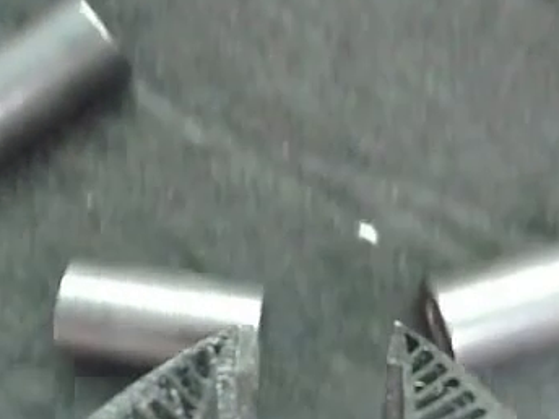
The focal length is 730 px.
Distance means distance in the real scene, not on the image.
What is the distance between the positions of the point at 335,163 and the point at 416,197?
0.017 meters

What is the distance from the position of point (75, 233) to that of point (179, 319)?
0.028 metres

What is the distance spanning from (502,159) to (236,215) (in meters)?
0.052

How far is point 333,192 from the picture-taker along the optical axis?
5.49 inches

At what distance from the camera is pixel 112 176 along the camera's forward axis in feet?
0.462

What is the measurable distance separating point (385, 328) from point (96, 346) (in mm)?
52

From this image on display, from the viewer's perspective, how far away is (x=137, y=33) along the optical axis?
0.146m

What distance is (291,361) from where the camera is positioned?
5.28 inches

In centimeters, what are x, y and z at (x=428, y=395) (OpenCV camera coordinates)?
(2.2, 2.7, 10.6)

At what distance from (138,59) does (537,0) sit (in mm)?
79

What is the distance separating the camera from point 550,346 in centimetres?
13.0

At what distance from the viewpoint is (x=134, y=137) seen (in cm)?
14.2

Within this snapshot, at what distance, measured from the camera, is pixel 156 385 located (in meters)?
0.108

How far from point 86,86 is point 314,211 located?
0.048 metres

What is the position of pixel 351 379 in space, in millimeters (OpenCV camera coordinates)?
(13, 31, 133)

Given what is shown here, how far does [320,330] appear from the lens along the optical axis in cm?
13.5

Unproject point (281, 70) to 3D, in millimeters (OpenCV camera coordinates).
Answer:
(1, -27, 144)

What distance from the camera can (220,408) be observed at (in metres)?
0.114
